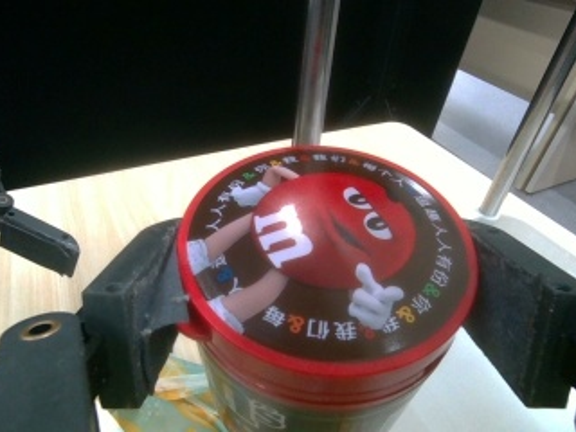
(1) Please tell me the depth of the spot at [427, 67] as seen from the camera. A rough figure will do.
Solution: About 138 cm.
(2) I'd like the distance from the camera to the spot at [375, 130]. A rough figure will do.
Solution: About 52 cm.
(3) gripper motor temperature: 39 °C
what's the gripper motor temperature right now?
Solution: 39 °c
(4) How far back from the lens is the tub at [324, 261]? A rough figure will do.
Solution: About 8 cm.
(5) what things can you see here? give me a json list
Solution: ["round tub with a red lid", "gripper jaws", "light wooden table", "metal posts", "black panel"]
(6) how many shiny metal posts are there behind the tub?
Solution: two posts
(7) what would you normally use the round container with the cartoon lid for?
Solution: it's normally used to hold candy.
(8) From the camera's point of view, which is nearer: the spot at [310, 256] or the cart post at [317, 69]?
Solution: The spot at [310, 256].
